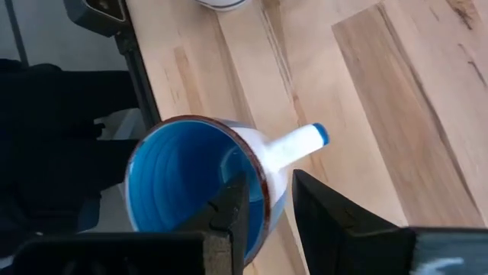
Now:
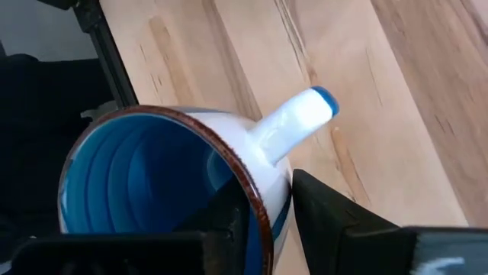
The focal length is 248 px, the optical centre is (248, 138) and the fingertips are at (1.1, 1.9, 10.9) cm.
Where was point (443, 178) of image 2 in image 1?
[389, 182]
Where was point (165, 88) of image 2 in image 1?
[181, 102]
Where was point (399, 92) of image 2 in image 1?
[359, 117]
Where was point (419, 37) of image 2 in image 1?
[373, 77]
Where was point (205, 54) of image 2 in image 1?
[215, 77]
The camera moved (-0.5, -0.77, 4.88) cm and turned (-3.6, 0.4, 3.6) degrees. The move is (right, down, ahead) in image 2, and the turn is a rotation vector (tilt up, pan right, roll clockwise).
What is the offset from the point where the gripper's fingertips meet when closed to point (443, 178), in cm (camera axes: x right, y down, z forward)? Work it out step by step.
Match in image 1: (389, 182)
Lens distortion: small
Corrected for the turn = (389, 182) rotated by (3.6, -0.4, -3.6) degrees = (388, 157)
Parallax in x = 388 - 443 = -55 px
Pixels from centre = 388 - 248 = 140 px
Depth = (focal length × move right - pixels from centre × move ahead) / parallax = (248 × (-0.5) - 140 × 4.88) / (-55) = (-124 - 683.2) / (-55) = -807.2 / (-55) = 14.7 cm
Right of the camera = (x - centre x) × depth / focal length = (443 - 248) × 14.7 / 248 = 11.6 cm
Down from the camera = (y - centre y) × depth / focal length = (178 - 138) × 14.7 / 248 = 2.4 cm
From the fingertips = (right, down, depth) - fingertips = (11.6, 2.4, 14.7) - (1.1, 1.9, 10.9) = (10.5, 0.5, 3.8) cm
Would the fingertips close on that exact spot? no
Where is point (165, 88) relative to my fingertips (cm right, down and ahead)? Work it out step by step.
Match in image 1: (181, 102)
Lens distortion: small
Corrected for the turn = (181, 102) rotated by (3.6, -0.4, -3.6) degrees = (176, 90)
Parallax in x = 176 - 165 = 11 px
Pixels from centre = 176 - 248 = -72 px
Depth = (focal length × move right - pixels from centre × move ahead) / parallax = (248 × (-0.5) - (-72) × 4.88) / 11 = (-124 - (-351.36)) / 11 = 227.36 / 11 = 20.7 cm
Right of the camera = (x - centre x) × depth / focal length = (165 - 248) × 20.7 / 248 = -6.9 cm
Down from the camera = (y - centre y) × depth / focal length = (88 - 138) × 20.7 / 248 = -4.2 cm
From the fingertips = (right, down, depth) - fingertips = (-6.9, -4.2, 20.7) - (1.1, 1.9, 10.9) = (-8.0, -6.1, 9.8) cm
Would the fingertips close on that exact spot? no
